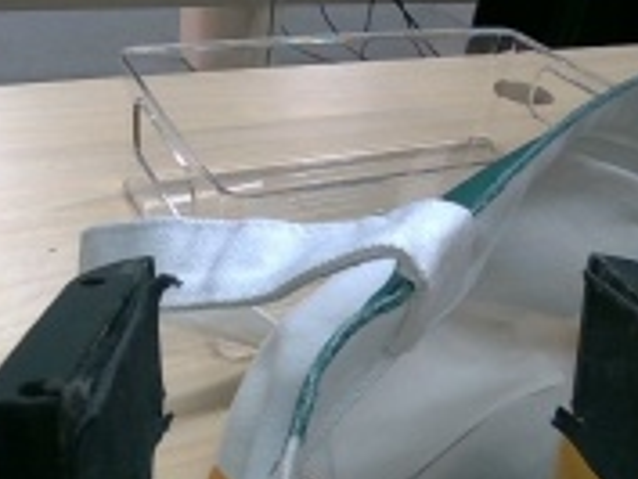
How far does the camera sit from the point at [23, 124], in centimetres? 48.1 cm from the camera.
How far does the camera sit from the point at [600, 433], in centimetres? 9.3 cm from the camera.
How far does the camera sit from the point at [106, 124], in centimetres? 49.6 cm from the camera.
How far does the camera sit from the point at [600, 329], in centimetres? 9.3 cm from the camera.
